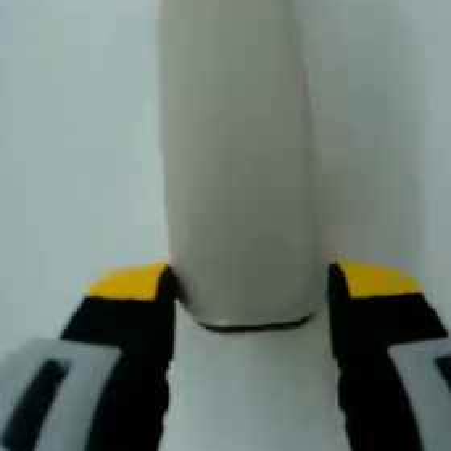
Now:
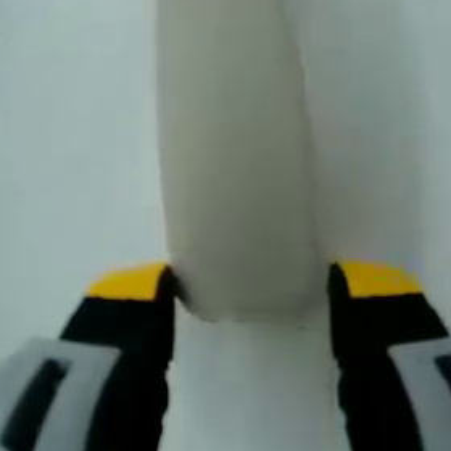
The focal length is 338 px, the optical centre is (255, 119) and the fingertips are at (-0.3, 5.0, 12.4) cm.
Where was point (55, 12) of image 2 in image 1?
[55, 23]
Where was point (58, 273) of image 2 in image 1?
[59, 273]
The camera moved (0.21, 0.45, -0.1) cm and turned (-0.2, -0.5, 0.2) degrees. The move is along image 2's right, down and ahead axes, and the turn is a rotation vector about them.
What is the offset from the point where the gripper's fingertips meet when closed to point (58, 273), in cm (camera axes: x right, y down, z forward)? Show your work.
Match in image 1: (59, 273)
Lens distortion: too large to triangulate
Depth by eye ≈ 13.7 cm
Right of the camera ≈ -10.0 cm
Down from the camera ≈ 7.8 cm
From the fingertips = (right, down, depth) − fingertips = (-10.0, 7.8, 13.7) − (-0.3, 5.0, 12.4) = (-9.7, 2.8, 1.3) cm
Between the fingers? no
